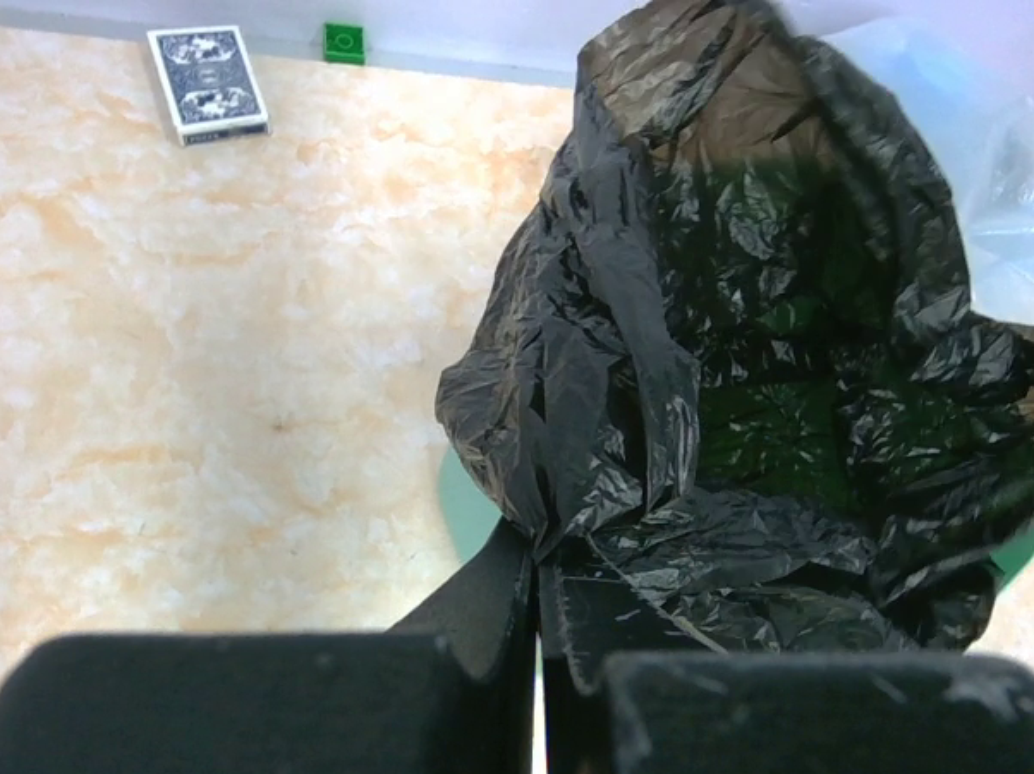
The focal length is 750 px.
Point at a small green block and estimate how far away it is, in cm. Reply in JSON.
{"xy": [344, 42], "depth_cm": 60.5}
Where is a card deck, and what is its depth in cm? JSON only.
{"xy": [208, 83], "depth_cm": 54.0}
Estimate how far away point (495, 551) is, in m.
0.11
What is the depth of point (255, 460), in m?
0.48
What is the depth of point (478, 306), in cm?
55.8
